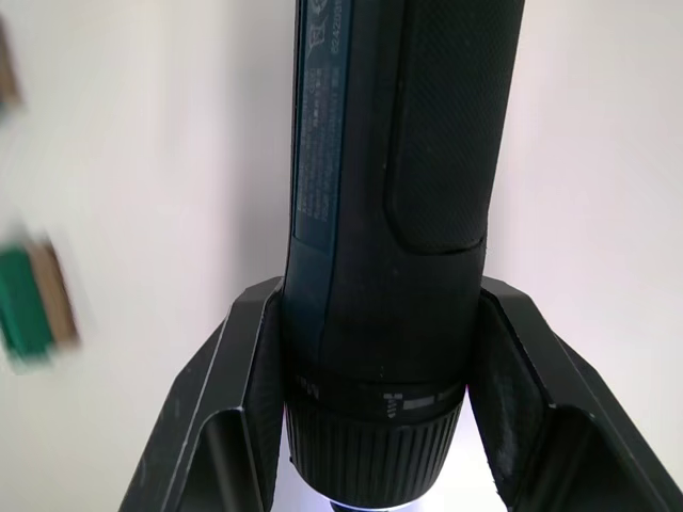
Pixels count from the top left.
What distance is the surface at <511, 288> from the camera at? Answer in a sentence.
It's roughly 0.080 m from the lens.
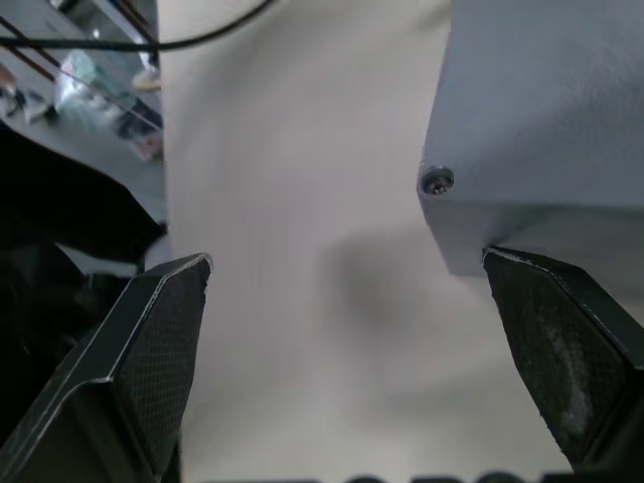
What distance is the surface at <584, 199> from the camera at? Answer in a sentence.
It's roughly 0.074 m from the lens.
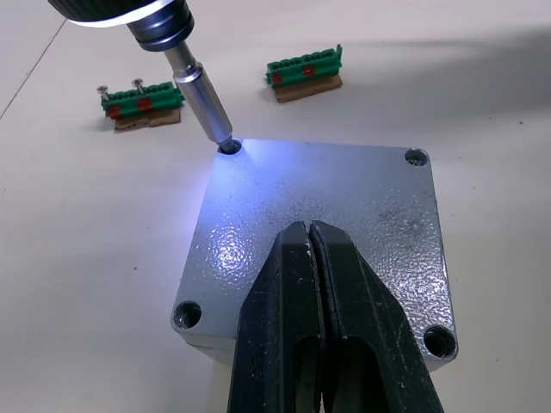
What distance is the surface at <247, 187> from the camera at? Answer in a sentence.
It's roughly 0.113 m from the lens.
